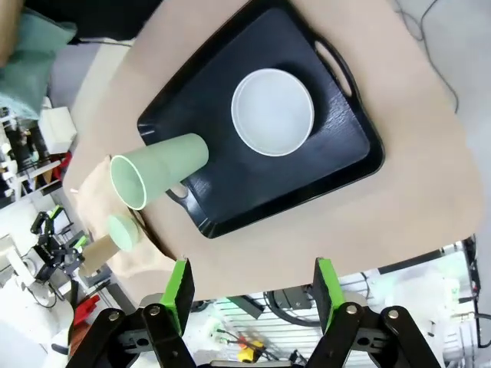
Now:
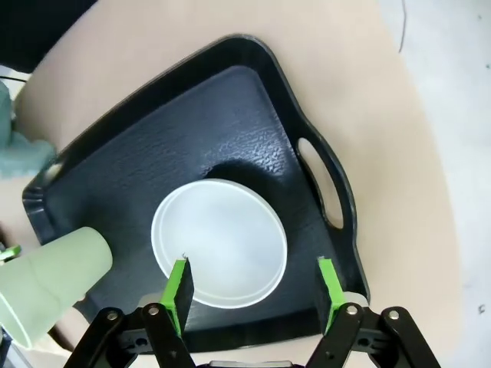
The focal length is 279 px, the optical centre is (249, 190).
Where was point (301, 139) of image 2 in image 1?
[315, 42]
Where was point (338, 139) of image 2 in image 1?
[341, 40]
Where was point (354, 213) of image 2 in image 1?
[352, 79]
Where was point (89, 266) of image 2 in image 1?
[191, 154]
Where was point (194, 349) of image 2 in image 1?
[267, 215]
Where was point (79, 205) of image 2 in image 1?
[182, 120]
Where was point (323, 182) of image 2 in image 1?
[335, 67]
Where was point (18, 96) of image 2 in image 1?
[124, 59]
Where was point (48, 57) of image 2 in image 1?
[145, 27]
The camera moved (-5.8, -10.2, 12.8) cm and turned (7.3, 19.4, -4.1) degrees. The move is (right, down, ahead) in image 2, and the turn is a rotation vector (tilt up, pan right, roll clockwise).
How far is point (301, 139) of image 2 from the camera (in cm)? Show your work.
Same point in image 1: (315, 42)
Lens distortion: too large to triangulate
Depth by eye ~ 22.2 cm
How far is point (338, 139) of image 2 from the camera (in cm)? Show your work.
Same point in image 1: (341, 40)
Lens distortion: too large to triangulate
Depth by eye ~ 22.6 cm
